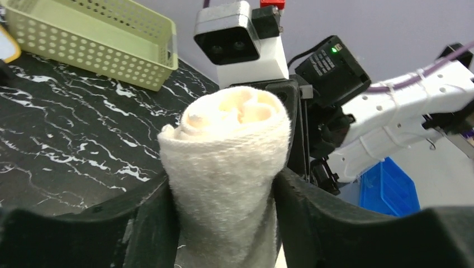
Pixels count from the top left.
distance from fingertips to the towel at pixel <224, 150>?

60 millimetres.

